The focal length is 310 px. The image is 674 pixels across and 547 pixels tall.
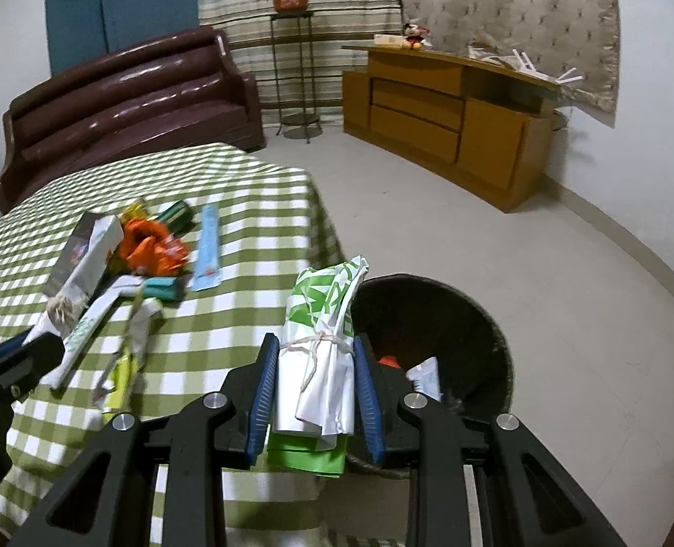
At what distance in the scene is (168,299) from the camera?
0.185 meters

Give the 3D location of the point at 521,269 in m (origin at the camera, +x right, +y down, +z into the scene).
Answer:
(0.727, -0.016, 1.061)

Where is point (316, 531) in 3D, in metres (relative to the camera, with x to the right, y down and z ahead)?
(-0.007, 0.112, 0.099)

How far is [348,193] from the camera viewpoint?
144.4cm

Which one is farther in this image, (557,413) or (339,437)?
(557,413)

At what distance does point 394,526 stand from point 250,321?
2.102ft

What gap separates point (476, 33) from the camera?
50.80 inches

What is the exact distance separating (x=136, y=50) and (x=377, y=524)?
9.027 feet

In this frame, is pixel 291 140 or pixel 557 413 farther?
pixel 291 140

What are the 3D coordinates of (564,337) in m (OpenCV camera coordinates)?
(0.779, 0.216, 0.825)

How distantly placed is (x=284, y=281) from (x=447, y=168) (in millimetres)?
1548

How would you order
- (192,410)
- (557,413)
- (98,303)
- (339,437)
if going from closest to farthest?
(192,410) → (339,437) → (98,303) → (557,413)

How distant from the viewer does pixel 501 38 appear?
1182 millimetres

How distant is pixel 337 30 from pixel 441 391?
7.786 feet

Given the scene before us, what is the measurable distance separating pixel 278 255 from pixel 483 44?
77.03 inches

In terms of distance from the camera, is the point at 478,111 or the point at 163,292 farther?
the point at 478,111

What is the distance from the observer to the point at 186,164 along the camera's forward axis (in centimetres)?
41.8

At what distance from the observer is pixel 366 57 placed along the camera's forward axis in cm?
187.4

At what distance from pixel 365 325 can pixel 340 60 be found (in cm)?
220.6

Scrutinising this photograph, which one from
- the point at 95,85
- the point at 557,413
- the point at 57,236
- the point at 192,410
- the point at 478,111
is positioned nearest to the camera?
the point at 192,410

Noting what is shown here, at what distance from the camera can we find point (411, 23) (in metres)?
1.646

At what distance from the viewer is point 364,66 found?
1.914 meters

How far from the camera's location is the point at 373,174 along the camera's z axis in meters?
1.588
